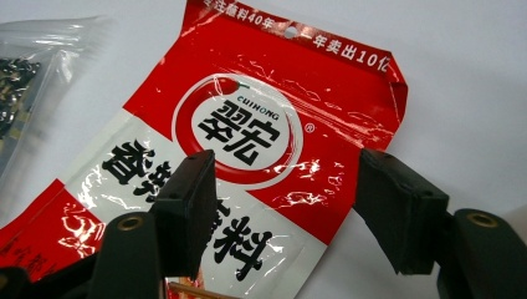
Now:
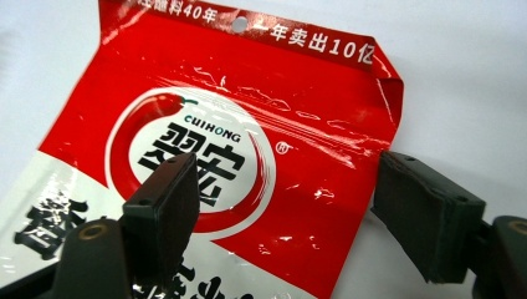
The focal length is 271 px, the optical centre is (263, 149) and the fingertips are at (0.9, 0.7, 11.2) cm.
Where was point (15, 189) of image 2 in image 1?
[103, 133]
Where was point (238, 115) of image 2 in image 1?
[278, 100]
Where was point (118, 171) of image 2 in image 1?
[181, 130]
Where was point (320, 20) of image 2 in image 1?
[353, 35]
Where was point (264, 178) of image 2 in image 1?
[293, 149]
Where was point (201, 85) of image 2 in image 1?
[254, 75]
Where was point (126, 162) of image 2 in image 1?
[188, 125]
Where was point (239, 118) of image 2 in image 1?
[279, 103]
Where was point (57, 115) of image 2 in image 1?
[139, 85]
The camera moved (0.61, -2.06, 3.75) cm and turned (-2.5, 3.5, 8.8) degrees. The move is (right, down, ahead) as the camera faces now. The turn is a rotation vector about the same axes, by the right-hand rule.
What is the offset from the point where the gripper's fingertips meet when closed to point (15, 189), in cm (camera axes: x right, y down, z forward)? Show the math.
In image 1: (103, 133)
Lens distortion: small
Without the rotation = (103, 133) rotated by (2.5, -3.5, -8.8) degrees = (78, 147)
Parallax in x = 78 - 15 = 63 px
Pixels from centre = 78 - 263 = -185 px
Depth = (focal length × move right - pixels from centre × move ahead) / parallax = (271 × 0.61 - (-185) × 3.75) / 63 = (165.31 - (-693.75)) / 63 = 859.06 / 63 = 13.6 cm
Right of the camera = (x - centre x) × depth / focal length = (15 - 263) × 13.6 / 271 = -12.4 cm
Down from the camera = (y - centre y) × depth / focal length = (189 - 149) × 13.6 / 271 = 2.0 cm
Offset = (right, down, depth) - fingertips = (-12.4, 2.0, 13.6) - (0.9, 0.7, 11.2) = (-13.3, 1.3, 2.4) cm
Is that point where the fingertips would close? no
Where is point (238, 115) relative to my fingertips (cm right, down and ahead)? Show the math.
In image 1: (278, 100)
Lens distortion: small
Without the rotation = (278, 100) rotated by (2.5, -3.5, -8.8) degrees = (253, 87)
Parallax in y = 87 - 115 = -28 px
Pixels from centre = 87 - 149 = -62 px
Depth = (focal length × move down - pixels from centre × move ahead) / parallax = (271 × (-2.06) - (-62) × 3.75) / (-28) = (-558.26 - (-232.5)) / (-28) = -325.76 / (-28) = 11.6 cm
Right of the camera = (x - centre x) × depth / focal length = (238 - 263) × 11.6 / 271 = -1.1 cm
Down from the camera = (y - centre y) × depth / focal length = (115 - 149) × 11.6 / 271 = -1.5 cm
Offset = (right, down, depth) - fingertips = (-1.1, -1.5, 11.6) - (0.9, 0.7, 11.2) = (-2.0, -2.2, 0.4) cm
Is that point where the fingertips would close? no
